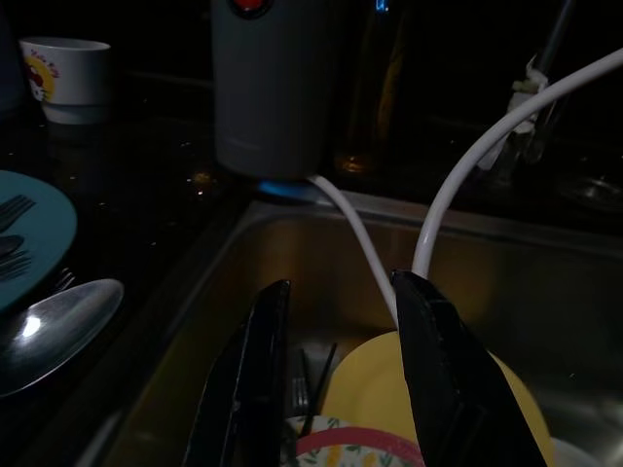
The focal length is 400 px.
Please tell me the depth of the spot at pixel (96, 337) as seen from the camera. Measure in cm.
Approximately 18.4 cm.
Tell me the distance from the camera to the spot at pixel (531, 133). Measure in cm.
Approximately 36.6 cm.
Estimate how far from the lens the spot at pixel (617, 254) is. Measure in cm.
Approximately 38.8 cm.
